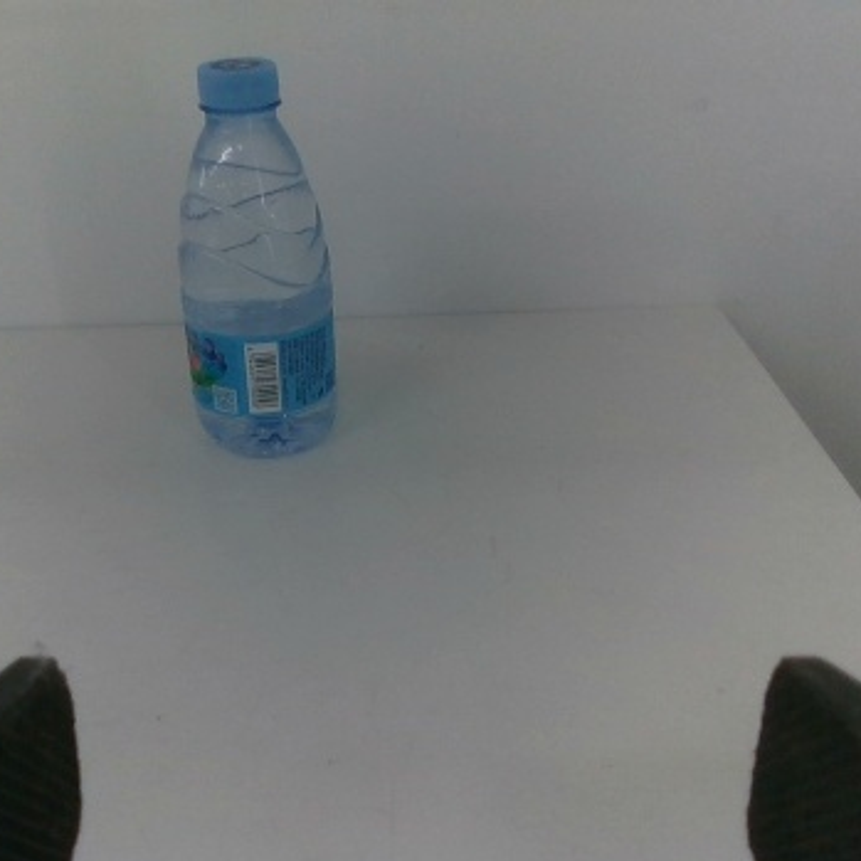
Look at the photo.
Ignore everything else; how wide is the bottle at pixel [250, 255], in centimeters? 6.2 centimeters
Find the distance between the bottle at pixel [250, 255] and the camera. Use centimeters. 46.1 centimeters
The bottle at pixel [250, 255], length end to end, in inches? 6.5 inches
